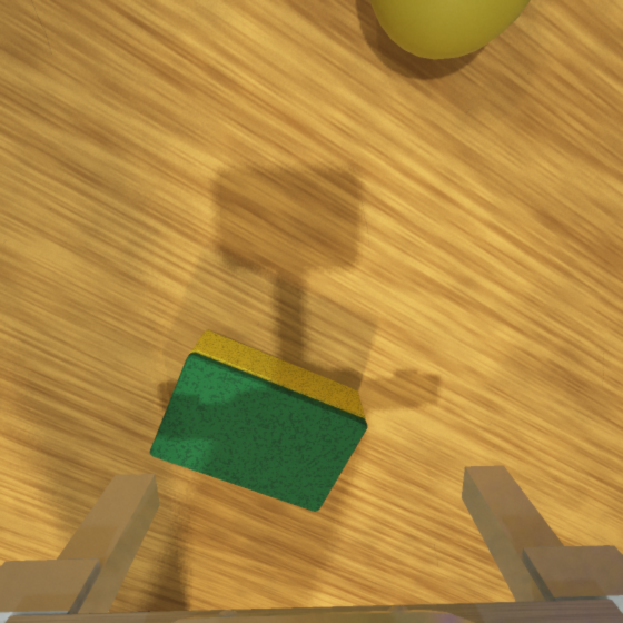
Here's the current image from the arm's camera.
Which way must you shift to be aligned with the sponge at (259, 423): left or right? left
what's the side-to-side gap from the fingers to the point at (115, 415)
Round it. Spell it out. left: five inches
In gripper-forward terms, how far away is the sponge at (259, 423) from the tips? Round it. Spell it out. three inches
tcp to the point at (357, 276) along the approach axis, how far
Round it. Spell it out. five inches
